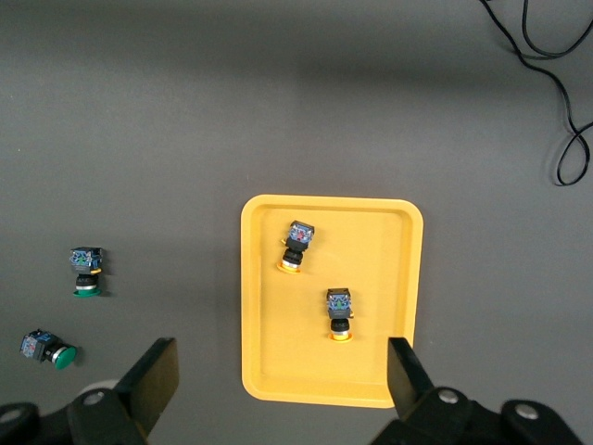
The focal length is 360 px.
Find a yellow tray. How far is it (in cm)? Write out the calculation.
Pixel: (365, 247)
Edge pixels: (242, 295), (415, 305)
Apparent span = sqrt((415 - 242)^2 + (305 - 295)^2) = 173 px
True span: about 26.4 cm
Distance from the camera = focal length * true span / apparent span = 360 * 26.4 / 173 = 54.9 cm
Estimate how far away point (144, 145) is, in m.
0.560
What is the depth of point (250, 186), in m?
0.557
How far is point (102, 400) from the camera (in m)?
0.105
